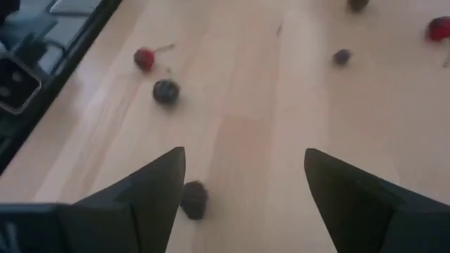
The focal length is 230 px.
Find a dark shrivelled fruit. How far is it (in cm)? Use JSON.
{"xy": [193, 199], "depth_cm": 16.2}
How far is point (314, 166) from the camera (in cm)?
9.5
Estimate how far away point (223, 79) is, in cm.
23.3
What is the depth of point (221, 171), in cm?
18.2
